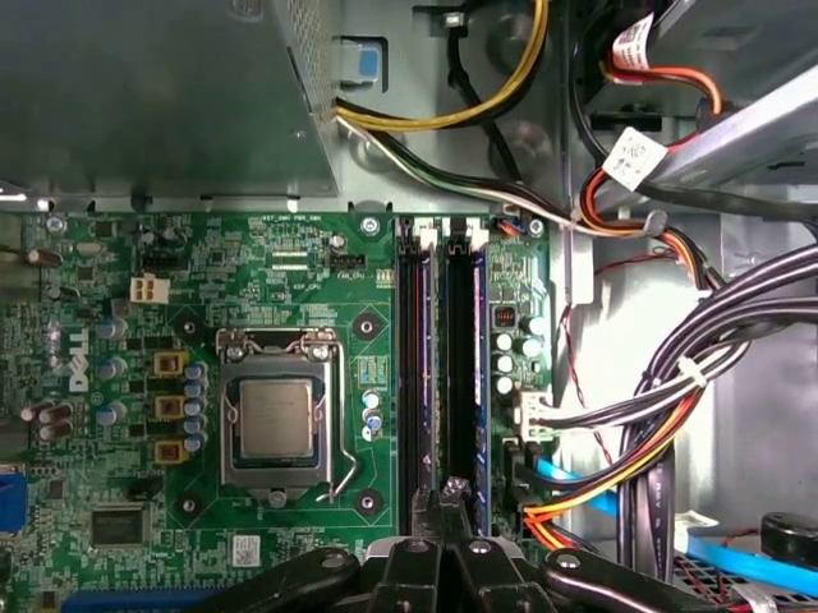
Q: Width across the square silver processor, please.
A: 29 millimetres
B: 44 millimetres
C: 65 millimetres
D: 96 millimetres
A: A: 29 millimetres
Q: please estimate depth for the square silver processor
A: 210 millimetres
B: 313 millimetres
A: A: 210 millimetres
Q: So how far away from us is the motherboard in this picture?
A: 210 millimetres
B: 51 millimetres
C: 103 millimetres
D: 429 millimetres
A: A: 210 millimetres
